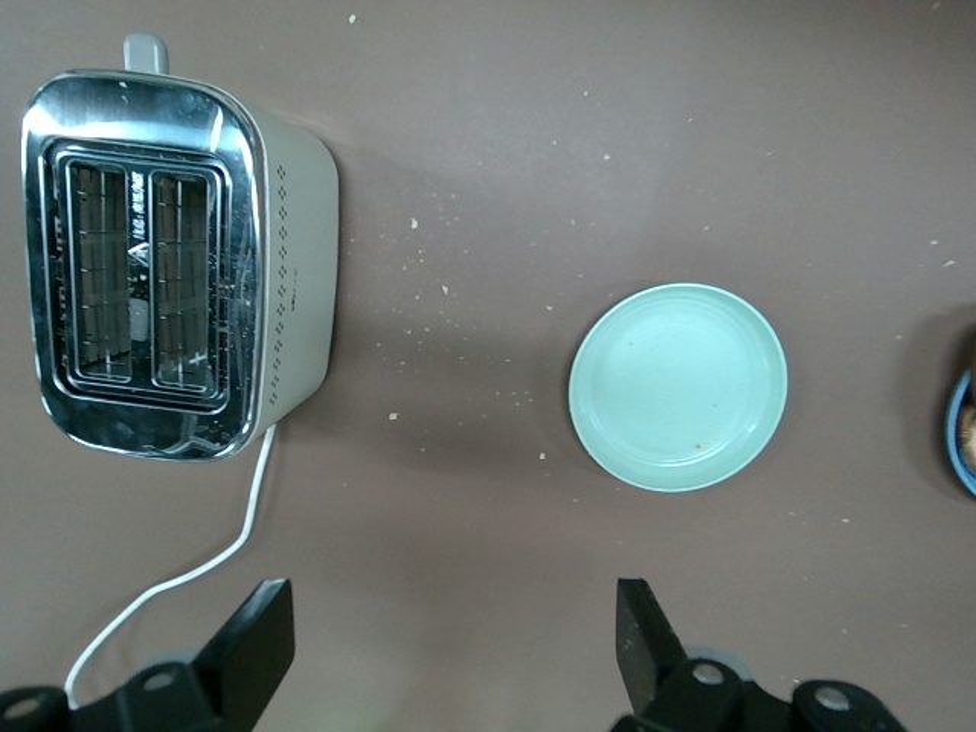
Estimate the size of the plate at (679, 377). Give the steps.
Actual span: about 20.0 cm
Edges: (569, 388), (787, 388)
Span in pixels = 787 - 569 = 218 px
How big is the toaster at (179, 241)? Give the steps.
Actual span: about 24.2 cm
Edges: (179, 78), (179, 459)
Span in pixels = 459 - 78 = 381 px
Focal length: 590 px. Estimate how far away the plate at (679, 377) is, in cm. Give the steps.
Depth = focal length * actual span / span in pixels = 590 * 20.0 / 218 = 54.1 cm
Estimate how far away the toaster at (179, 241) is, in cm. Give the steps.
Depth = focal length * actual span / span in pixels = 590 * 24.2 / 381 = 37.5 cm
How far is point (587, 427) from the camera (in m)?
0.561
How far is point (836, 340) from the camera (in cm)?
54.7
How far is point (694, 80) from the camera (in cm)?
50.0
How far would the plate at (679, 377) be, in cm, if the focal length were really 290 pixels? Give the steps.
Depth = focal length * actual span / span in pixels = 290 * 20.0 / 218 = 26.6 cm
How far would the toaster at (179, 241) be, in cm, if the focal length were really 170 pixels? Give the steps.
Depth = focal length * actual span / span in pixels = 170 * 24.2 / 381 = 10.8 cm
